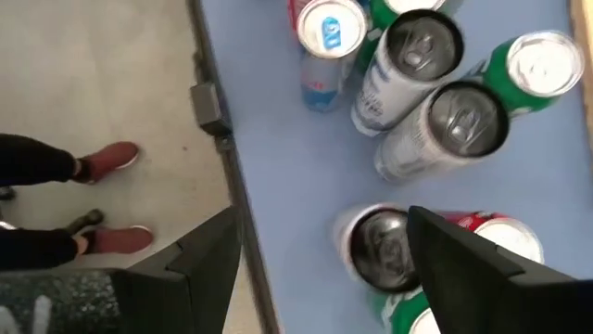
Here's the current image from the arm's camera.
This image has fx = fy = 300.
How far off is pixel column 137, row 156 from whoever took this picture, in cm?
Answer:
100.3 centimetres
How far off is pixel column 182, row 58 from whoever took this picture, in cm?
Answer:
105.8 centimetres
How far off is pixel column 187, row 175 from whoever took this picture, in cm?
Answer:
99.1 centimetres
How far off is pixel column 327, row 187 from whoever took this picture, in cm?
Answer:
33.6 centimetres
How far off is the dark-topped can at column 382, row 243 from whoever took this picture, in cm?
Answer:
18.0 centimetres
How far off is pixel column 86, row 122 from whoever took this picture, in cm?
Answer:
102.5 centimetres
